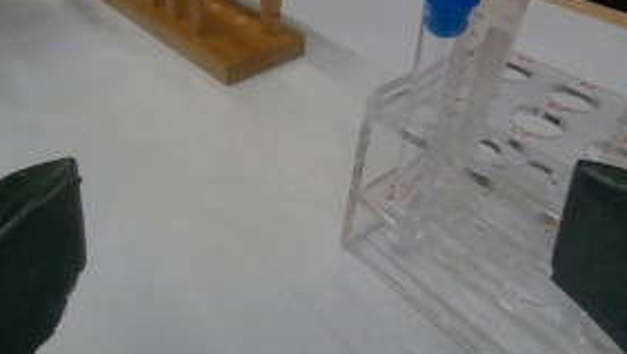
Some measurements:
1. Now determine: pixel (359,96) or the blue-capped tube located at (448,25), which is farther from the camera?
pixel (359,96)
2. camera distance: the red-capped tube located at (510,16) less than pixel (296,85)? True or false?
True.
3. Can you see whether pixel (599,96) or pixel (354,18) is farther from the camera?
pixel (354,18)
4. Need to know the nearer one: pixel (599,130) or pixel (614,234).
pixel (614,234)
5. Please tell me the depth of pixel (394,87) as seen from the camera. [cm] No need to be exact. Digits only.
16
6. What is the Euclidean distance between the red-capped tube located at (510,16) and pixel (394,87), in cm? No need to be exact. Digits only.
4
